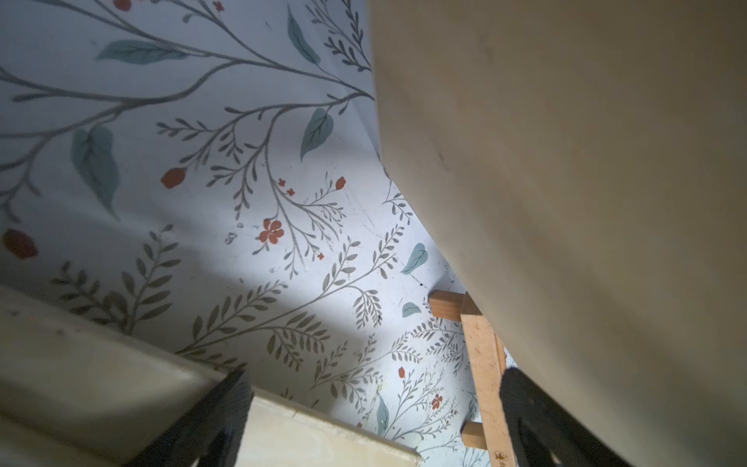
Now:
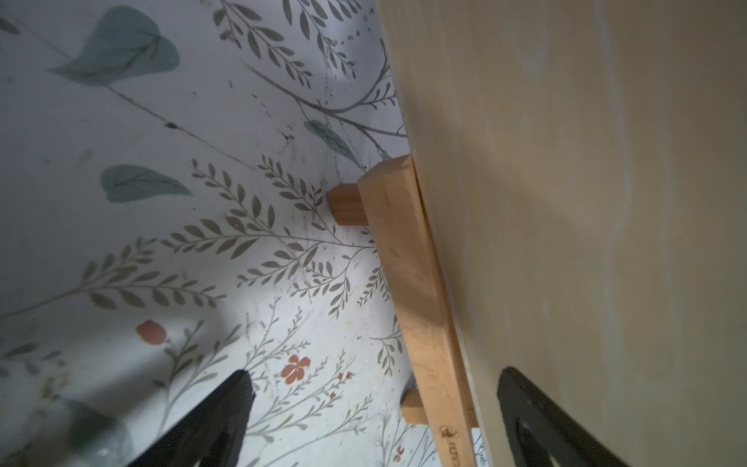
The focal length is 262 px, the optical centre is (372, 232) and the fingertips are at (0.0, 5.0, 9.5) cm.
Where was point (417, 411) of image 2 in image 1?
[475, 438]
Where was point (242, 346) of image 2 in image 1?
[422, 384]
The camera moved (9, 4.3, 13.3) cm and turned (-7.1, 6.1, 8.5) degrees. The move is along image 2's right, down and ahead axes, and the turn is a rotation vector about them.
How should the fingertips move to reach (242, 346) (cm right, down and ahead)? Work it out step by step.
Match in image 1: (422, 384)
Lens distortion: small
With the camera's turn undone = (422, 384) rotated by (7.1, -6.1, -8.5) degrees = (409, 335)
Disparity in x = 409 - 242 = 167 px
Pixels from centre = 409 - 372 = 37 px
Depth = (focal length * move right - pixels from centre * move ahead) / disparity = (262 * 9 - 37 * 13.3) / 167 = (2358 - 492.1) / 167 = 1865.9 / 167 = 11.2 cm
Right of the camera ~ -5.6 cm
Down from the camera ~ 4.6 cm
From the fingertips = (right, down, depth) - fingertips = (-5.6, 4.6, 11.2) - (0.0, 5.0, 9.5) = (-5.6, -0.4, 1.7) cm
Between the fingers? no
